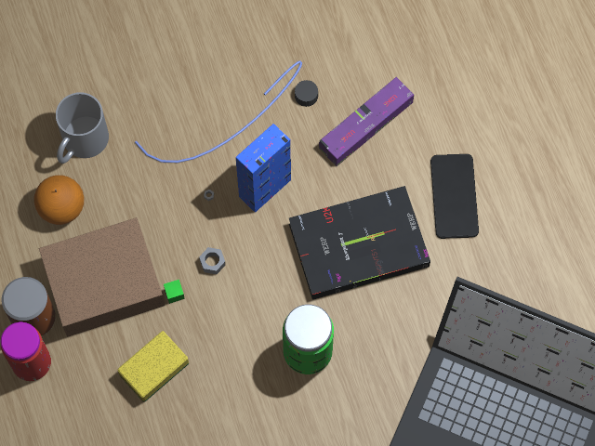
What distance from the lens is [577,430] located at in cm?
287.9

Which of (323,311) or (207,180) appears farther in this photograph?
(207,180)

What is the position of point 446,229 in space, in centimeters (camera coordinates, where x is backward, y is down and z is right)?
(-300.1, 1.0, 25.3)

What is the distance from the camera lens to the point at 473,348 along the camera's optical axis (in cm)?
288.7

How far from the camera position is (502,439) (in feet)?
9.425

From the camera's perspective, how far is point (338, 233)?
2975 mm

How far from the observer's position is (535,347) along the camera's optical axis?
2821mm

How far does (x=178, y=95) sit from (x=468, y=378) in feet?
2.328

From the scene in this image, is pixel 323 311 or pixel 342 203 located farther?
pixel 342 203

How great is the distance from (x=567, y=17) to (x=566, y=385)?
693 millimetres

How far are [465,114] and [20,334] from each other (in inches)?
33.99

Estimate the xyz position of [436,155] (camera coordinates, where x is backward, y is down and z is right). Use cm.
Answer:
(-304.7, -11.6, 24.0)

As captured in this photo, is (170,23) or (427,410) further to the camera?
(170,23)

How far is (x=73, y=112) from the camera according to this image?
3.048 metres

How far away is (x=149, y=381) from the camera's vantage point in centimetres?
288.4

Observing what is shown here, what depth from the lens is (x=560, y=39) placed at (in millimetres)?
3131

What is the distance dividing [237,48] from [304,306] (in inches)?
21.79
